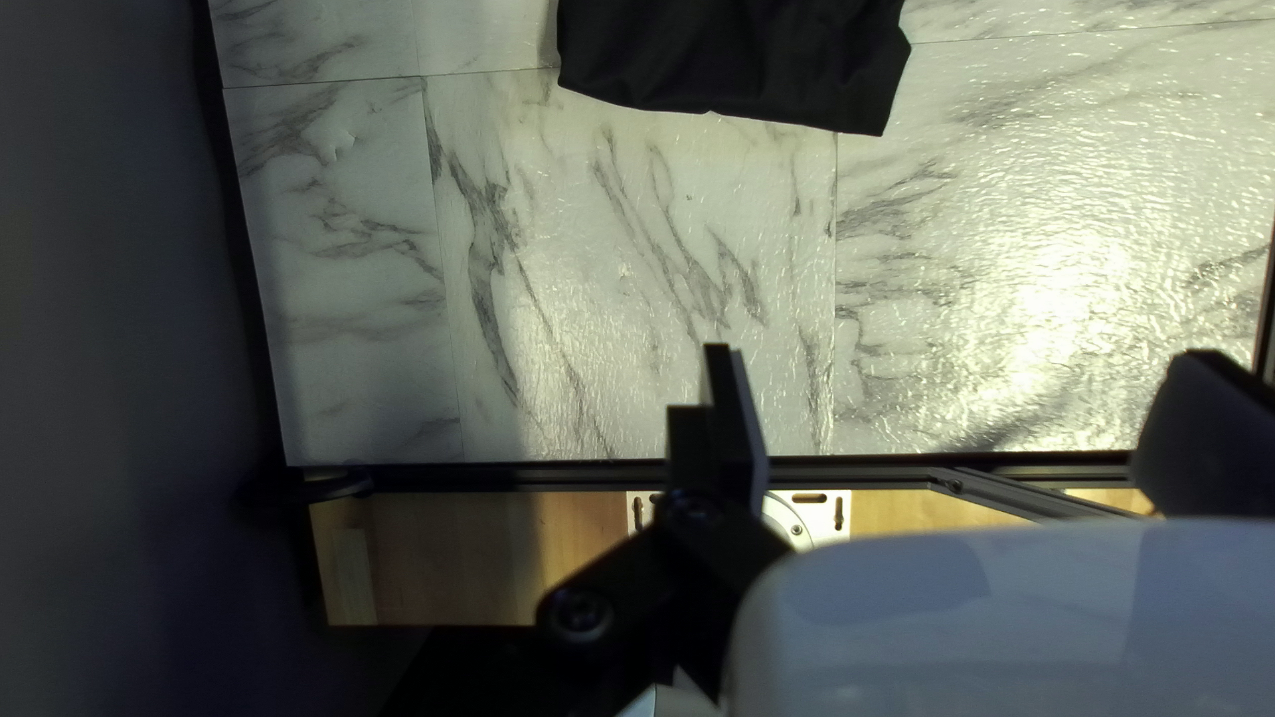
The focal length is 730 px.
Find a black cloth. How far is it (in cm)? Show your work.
Position in the image: (781, 60)
Edge pixels: (561, 67), (903, 67)
Apparent span = 903 − 561 = 342 px
Actual span ≈ 23.2 cm
Distance = focal length × actual span ÷ apparent span = 730 × 23.2 ÷ 342 = 49.5 cm
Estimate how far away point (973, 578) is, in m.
0.08
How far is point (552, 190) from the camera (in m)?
0.56
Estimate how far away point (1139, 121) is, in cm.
51.5
